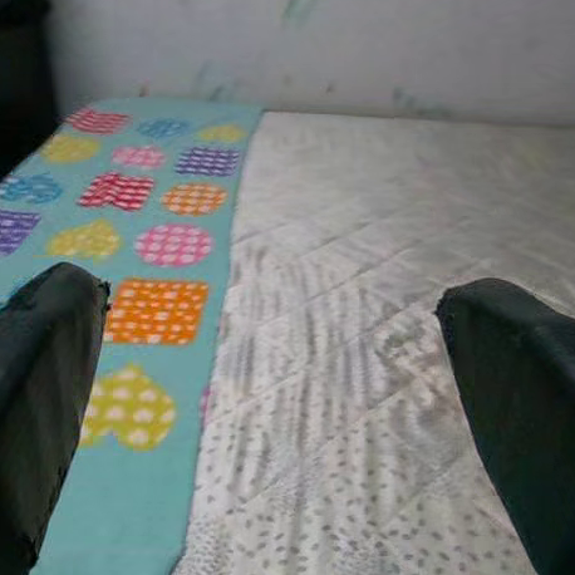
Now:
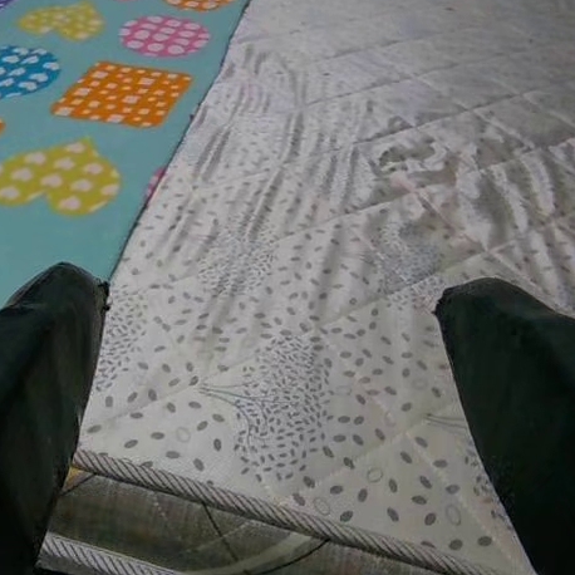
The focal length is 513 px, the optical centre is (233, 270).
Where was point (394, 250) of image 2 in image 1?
[419, 440]
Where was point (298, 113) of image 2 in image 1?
[304, 310]
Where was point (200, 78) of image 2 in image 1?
[214, 285]
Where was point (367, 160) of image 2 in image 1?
[374, 350]
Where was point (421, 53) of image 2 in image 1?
[389, 233]
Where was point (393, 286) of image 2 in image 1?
[427, 477]
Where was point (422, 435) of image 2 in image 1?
out of view
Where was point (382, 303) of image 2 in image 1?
[423, 496]
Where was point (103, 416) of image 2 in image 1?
out of view
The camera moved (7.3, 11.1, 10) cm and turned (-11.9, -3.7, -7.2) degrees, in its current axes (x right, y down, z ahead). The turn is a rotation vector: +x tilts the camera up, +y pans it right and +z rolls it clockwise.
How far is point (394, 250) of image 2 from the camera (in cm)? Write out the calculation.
Match in image 1: (419, 440)
Lens distortion: small
With the camera's turn undone = (419, 440) rotated by (11.9, 3.7, 7.2) degrees = (431, 354)
Parallax in y = 354 - 250 = 104 px
Pixels from centre = 354 - 270 = 84 px
Depth = (focal length × move down - pixels from centre × move ahead) / parallax = (513 × 11.1 - 84 × 10) / 104 = (5694.3 - 840) / 104 = 4854.3 / 104 = 46.7 cm
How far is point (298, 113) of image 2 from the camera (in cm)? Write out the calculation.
Match in image 1: (304, 310)
Lens distortion: small
With the camera's turn undone = (304, 310) rotated by (11.9, 3.7, 7.2) degrees = (340, 214)
Parallax in y = 214 - 113 = 101 px
Pixels from centre = 214 - 270 = -56 px
Depth = (focal length × move down - pixels from centre × move ahead) / parallax = (513 × 11.1 - (-56) × 10) / 101 = (5694.3 - (-560)) / 101 = 6254.3 / 101 = 61.9 cm
